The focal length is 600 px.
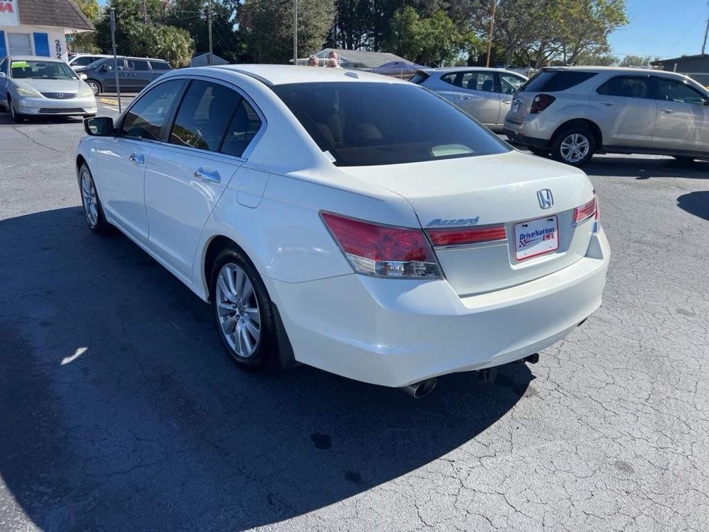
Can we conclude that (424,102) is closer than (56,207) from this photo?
Yes

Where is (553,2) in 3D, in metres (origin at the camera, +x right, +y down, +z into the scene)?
(14.58, -19.31, 44.12)

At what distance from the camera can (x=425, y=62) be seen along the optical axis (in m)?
52.3

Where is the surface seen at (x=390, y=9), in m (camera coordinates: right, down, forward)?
(3.28, -23.52, 55.19)

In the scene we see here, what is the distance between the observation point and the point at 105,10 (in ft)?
197

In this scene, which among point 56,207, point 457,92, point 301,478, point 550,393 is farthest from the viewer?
point 457,92

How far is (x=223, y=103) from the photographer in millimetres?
3754

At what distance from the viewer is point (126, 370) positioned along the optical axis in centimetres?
355

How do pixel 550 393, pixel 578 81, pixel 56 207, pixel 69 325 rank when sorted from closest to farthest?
1. pixel 550 393
2. pixel 69 325
3. pixel 56 207
4. pixel 578 81

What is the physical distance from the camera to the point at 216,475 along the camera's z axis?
2.70 metres

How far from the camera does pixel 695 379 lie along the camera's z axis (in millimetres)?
3645

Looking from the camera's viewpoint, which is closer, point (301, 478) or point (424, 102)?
point (301, 478)

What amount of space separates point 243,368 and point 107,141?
283cm

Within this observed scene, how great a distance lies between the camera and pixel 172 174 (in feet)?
13.0

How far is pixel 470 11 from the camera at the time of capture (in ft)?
167

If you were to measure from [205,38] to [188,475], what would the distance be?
55.9 meters

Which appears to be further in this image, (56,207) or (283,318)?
(56,207)

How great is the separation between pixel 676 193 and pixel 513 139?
10.2ft

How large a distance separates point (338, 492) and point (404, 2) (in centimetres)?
5645

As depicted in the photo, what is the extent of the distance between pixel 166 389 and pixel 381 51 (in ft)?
184

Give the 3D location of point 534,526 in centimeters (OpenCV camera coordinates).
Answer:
(74, 107, 248)

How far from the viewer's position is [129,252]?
5574 mm

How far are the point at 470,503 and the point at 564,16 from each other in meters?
48.2
